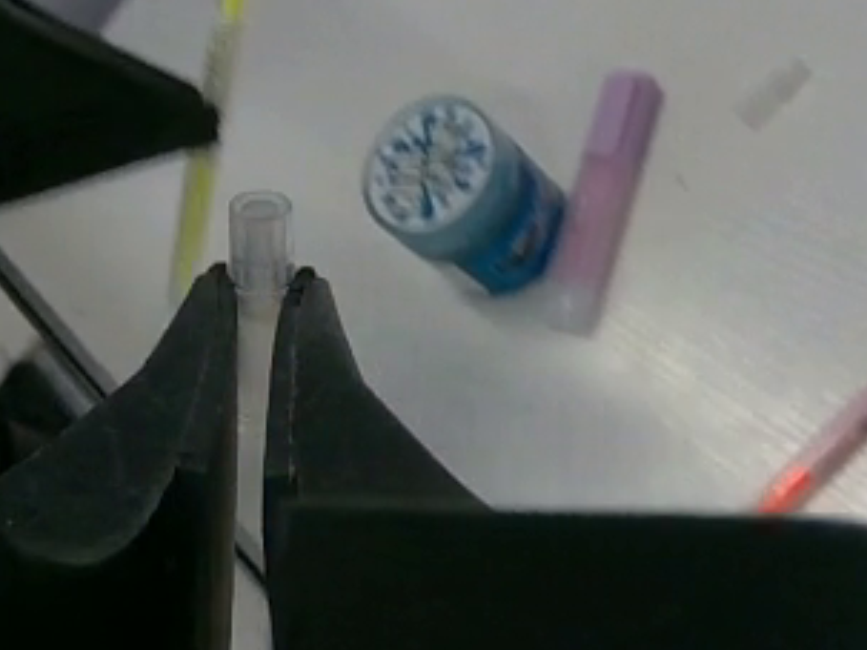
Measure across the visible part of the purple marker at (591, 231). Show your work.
Real span ≈ 11.4 cm
Edge pixels: (564, 326), (637, 73)
Span in the image = √((637 - 564)² + (326 - 73)²) = 263 px
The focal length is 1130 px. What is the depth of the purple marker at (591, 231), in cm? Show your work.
Depth = focal length · real span / span in the image = 1130 · 11.4 / 263 = 49.0 cm
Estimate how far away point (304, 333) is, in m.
0.121
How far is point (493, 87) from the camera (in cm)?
54.9
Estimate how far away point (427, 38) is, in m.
0.590
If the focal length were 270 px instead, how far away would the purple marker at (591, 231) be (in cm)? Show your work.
Depth = focal length · real span / span in the image = 270 · 11.4 / 263 = 11.7 cm
